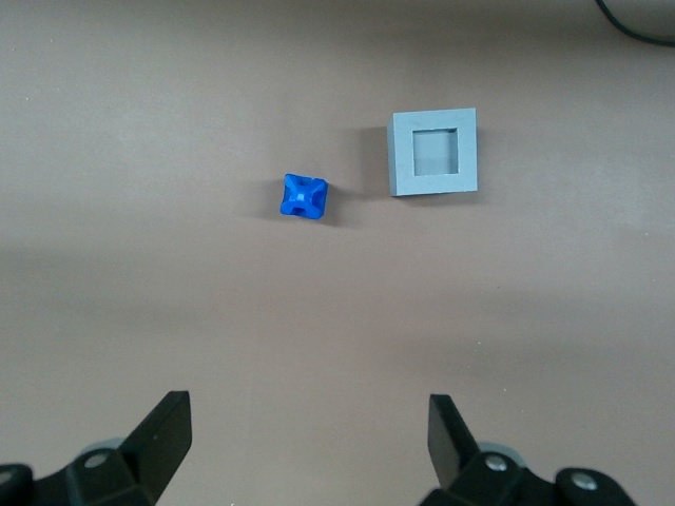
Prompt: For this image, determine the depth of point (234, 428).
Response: 22.6 inches

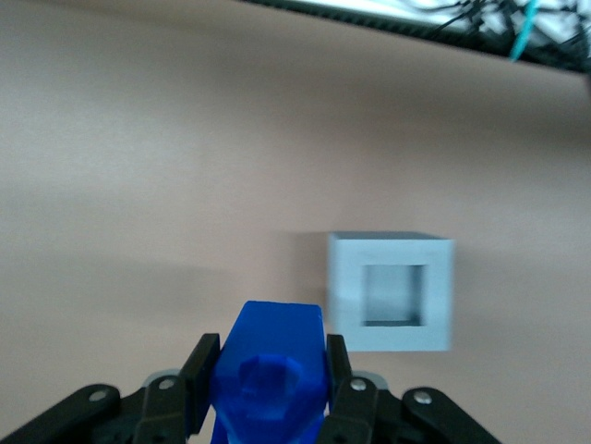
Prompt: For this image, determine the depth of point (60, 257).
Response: 13.8 inches

